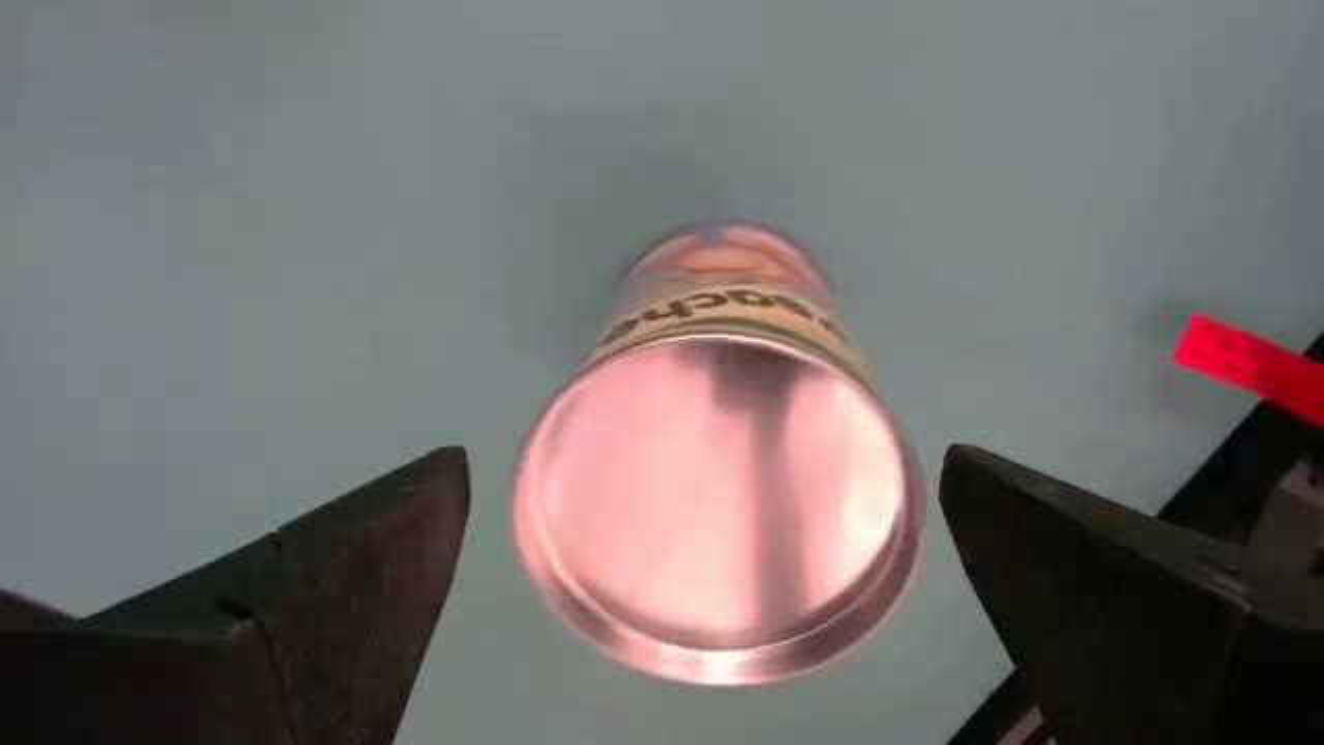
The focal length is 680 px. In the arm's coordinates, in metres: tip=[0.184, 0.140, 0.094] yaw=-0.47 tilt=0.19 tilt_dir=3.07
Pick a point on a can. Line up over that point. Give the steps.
Can: pixel (716, 491)
Spot straight below the gripper: (729, 432)
Offset right in the picture ≈ -0.002 m
Offset up in the picture ≈ -0.012 m
Picture right, in the arm's axes = (cos(yaw), sin(yaw)) = (cos(-0.47), sin(-0.47)) = (0.892, -0.453)
Picture up, in the arm's axes = (-sin(yaw), cos(yaw)) = (0.453, 0.892)
Move = offset right × picture right + offset up × picture up = -0.002 × (0.892, -0.453) + (-0.012) × (0.453, 0.892) = (-0.007, -0.010) m
Goal = tip + move = (0.184, 0.140) + (-0.007, -0.010) = (0.177, 0.130) m
Distance to move = √((-0.007)² + (-0.010)²) = 0.012 m
Lined up before moving (within 0.02 m)? 0.012 < 0.02, so yes
